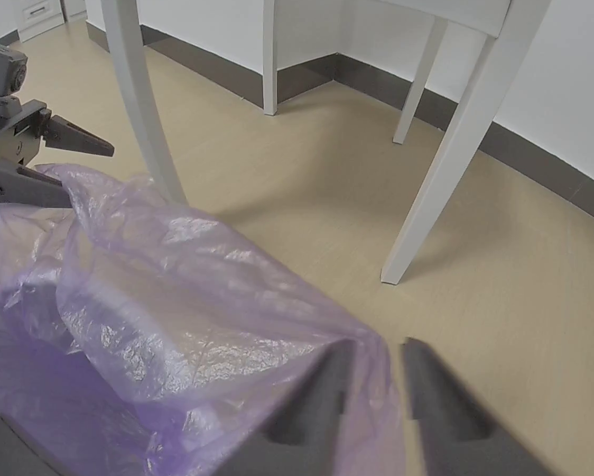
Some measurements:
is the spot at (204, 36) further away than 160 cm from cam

No.

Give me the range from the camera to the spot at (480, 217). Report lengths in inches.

18.2 in.

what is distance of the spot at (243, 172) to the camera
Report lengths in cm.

53.7 cm.

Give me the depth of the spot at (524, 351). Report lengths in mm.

312 mm.

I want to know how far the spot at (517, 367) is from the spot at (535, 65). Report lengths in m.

0.616 m.

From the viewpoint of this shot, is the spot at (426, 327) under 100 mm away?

No.

